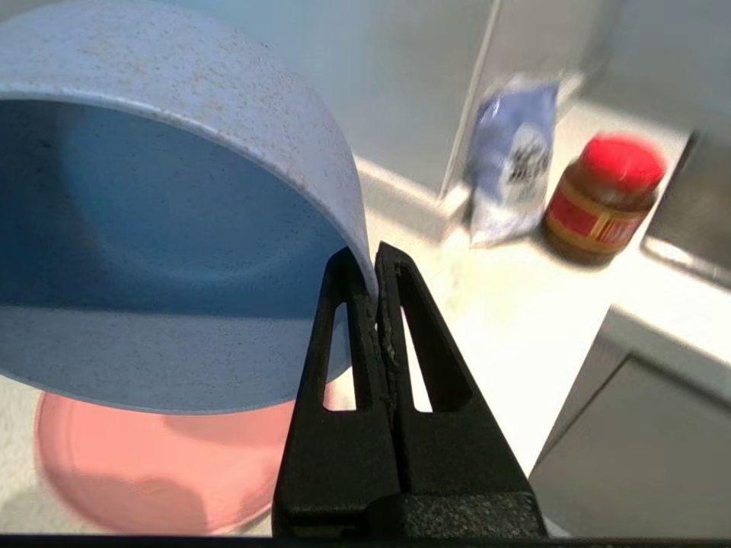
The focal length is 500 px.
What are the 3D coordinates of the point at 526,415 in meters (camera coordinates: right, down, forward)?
(0.119, 0.105, 0.378)

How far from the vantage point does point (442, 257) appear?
1.539ft

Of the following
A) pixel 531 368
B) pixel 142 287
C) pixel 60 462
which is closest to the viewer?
pixel 142 287

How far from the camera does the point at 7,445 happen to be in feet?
0.977

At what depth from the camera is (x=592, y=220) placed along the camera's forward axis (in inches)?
18.27

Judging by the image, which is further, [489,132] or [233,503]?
[489,132]

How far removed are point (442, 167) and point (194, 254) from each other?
327mm

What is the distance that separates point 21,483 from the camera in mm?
284

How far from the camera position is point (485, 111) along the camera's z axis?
1.483 feet

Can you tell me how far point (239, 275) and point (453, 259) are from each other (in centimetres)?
30.5

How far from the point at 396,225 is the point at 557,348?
0.186m

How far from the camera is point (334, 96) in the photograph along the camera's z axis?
19.57 inches

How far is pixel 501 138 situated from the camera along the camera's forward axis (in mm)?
459

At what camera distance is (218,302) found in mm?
192

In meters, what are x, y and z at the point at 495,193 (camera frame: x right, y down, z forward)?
(0.121, -0.076, 0.481)

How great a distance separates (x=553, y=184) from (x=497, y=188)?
0.119 m
